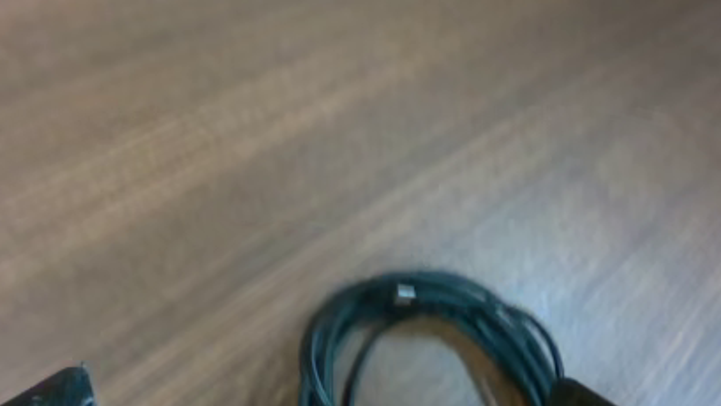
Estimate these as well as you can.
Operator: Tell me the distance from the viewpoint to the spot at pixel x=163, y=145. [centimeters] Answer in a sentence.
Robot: The estimated depth of the spot at pixel x=163, y=145 from the camera is 26.6 cm.
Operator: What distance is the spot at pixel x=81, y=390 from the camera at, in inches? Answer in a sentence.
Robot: Measured from the camera, the spot at pixel x=81, y=390 is 3.5 in away.
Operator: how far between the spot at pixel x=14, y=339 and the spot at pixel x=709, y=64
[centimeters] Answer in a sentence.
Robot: distance from the spot at pixel x=14, y=339 to the spot at pixel x=709, y=64 is roughly 48.0 cm
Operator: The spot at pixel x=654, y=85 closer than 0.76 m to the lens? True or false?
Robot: True
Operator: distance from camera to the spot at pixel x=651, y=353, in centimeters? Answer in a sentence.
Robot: The z-distance from the camera to the spot at pixel x=651, y=353 is 28.4 cm.
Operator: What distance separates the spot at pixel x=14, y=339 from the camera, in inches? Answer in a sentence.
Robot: The z-distance from the camera to the spot at pixel x=14, y=339 is 8.0 in.
